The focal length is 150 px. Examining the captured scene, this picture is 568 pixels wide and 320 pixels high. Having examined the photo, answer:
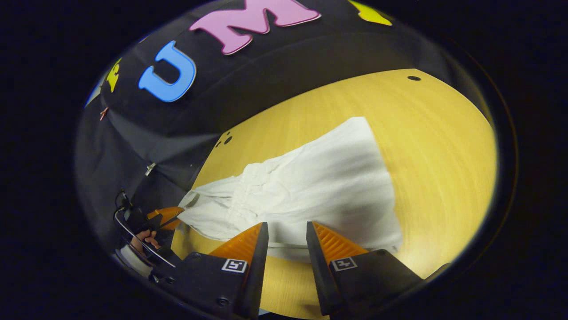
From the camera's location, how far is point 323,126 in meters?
0.345

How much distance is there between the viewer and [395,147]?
7.70 inches

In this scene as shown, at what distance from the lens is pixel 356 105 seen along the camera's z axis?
327 mm

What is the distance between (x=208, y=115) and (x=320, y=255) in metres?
0.763

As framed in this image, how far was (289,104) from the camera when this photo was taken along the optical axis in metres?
0.541

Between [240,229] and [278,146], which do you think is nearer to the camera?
[240,229]

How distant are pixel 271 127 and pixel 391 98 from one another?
0.408 metres

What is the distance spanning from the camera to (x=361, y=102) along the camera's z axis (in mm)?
322

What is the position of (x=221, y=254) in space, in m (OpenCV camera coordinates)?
(-0.047, 0.076, 0.077)

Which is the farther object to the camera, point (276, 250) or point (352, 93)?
point (352, 93)

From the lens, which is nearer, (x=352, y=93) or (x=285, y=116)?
(x=352, y=93)

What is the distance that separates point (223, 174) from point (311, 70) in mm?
558

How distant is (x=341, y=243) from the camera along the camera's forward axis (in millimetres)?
93

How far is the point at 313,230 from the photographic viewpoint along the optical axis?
125 mm

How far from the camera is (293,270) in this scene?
14.7cm

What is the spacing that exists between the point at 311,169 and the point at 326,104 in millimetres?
291

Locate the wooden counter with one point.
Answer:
[435, 146]

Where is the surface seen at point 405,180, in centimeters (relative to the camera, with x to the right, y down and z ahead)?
(17.9, 2.9, 15.3)
